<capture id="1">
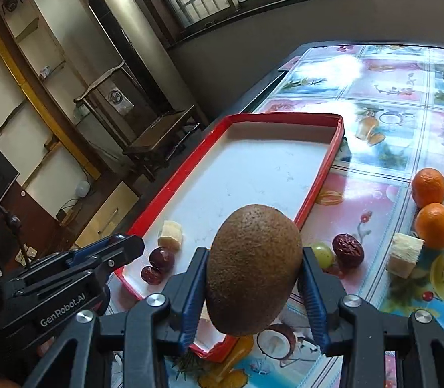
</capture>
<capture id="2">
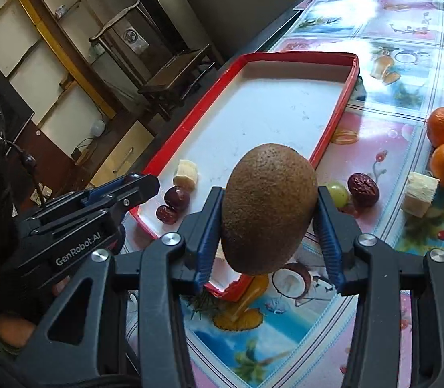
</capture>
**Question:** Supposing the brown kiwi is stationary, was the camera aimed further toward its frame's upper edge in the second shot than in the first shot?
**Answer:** no

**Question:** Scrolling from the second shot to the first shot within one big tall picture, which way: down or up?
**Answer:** up

